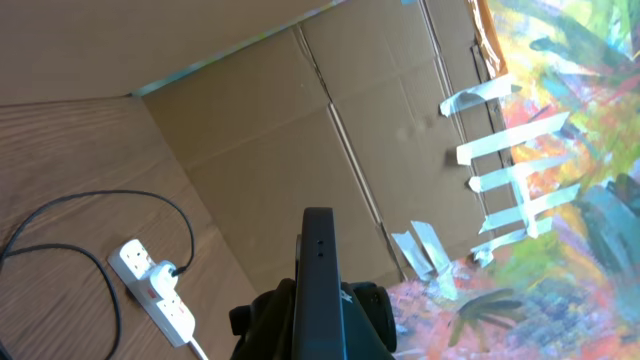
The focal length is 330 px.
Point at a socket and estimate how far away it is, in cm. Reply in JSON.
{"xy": [132, 263], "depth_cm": 52.5}
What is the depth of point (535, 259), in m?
1.015
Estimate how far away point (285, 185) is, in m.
0.907
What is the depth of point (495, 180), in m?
0.932
